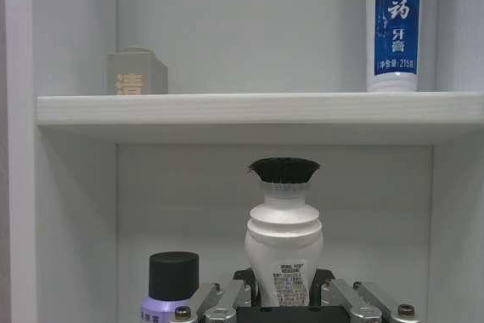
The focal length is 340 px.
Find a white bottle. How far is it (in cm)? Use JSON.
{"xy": [393, 19], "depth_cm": 21.1}
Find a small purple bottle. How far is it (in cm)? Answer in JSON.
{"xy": [172, 269], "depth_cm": 21.5}
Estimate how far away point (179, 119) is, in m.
0.192
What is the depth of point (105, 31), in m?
0.263
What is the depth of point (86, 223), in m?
0.247
